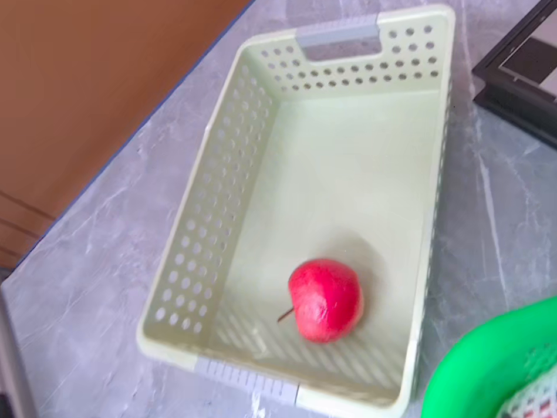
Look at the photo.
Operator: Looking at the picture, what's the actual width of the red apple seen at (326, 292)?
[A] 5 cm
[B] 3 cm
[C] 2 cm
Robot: [A] 5 cm
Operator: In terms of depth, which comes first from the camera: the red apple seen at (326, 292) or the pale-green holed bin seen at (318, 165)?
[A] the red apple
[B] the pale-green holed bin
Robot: [A] the red apple
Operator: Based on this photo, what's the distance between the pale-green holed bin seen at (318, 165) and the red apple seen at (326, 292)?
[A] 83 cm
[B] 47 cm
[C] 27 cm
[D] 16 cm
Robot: [D] 16 cm
